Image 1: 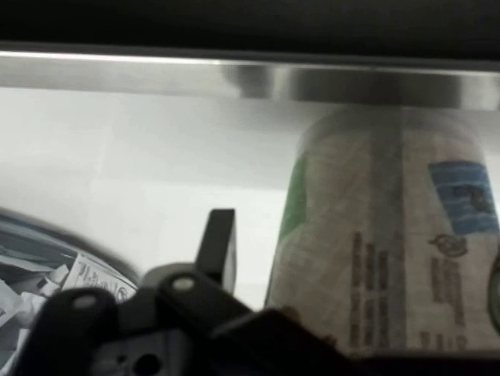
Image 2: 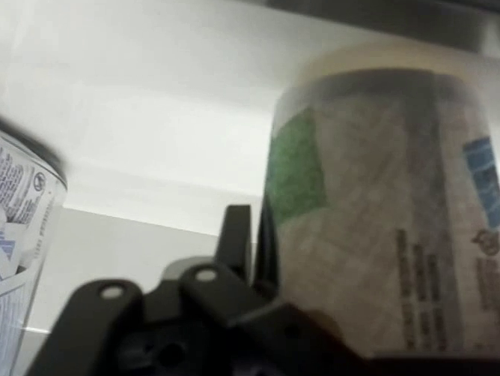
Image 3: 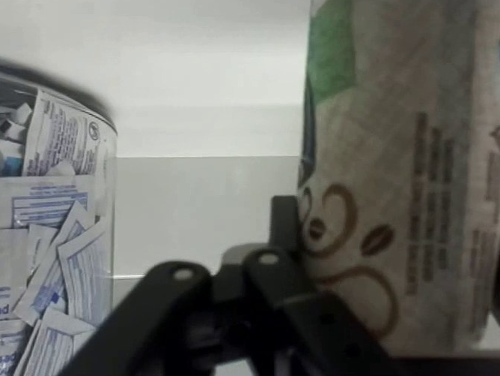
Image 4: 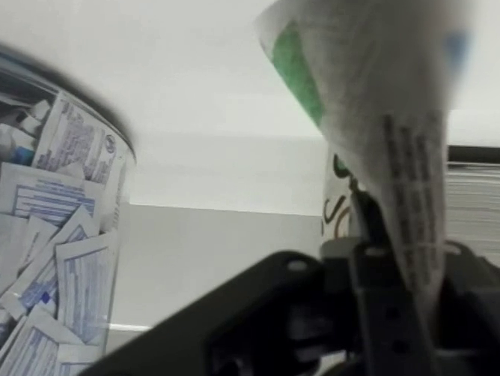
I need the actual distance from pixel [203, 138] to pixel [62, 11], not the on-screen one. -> 12.3 centimeters
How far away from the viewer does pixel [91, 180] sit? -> 26.6 centimeters
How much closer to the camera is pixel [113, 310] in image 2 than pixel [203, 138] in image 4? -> 20.9 centimeters
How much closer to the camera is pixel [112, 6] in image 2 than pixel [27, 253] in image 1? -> 12.2 centimeters
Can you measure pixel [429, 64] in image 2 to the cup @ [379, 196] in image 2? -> 3.7 centimeters
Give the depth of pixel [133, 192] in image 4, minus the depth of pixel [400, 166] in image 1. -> 29.3 centimeters
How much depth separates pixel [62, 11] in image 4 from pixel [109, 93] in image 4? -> 6.3 centimeters
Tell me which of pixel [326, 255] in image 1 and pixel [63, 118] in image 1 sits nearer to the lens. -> pixel [326, 255] in image 1
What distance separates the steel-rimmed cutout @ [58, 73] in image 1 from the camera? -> 15.4 centimeters
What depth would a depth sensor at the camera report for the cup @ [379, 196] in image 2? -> 13.1 centimeters
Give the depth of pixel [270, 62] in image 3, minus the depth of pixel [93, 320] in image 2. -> 13.0 centimeters
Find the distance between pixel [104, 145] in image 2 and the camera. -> 26.9 centimeters
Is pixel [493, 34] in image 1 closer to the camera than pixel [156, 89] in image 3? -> yes
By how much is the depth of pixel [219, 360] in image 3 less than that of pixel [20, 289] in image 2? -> 15.5 centimeters
